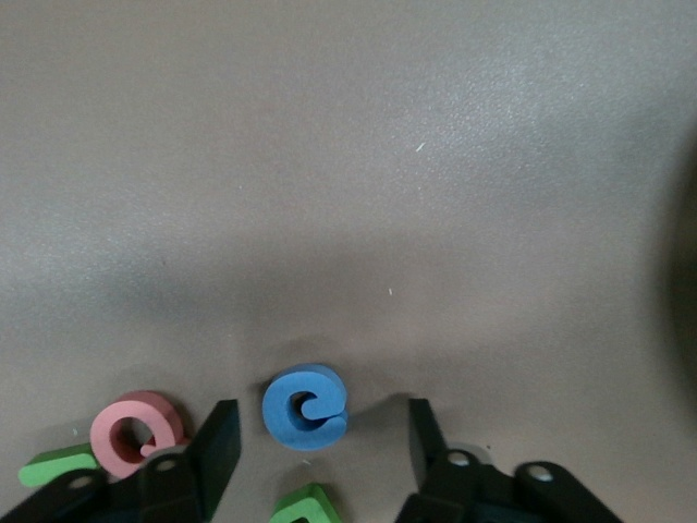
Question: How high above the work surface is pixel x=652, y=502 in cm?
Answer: 0.0 cm

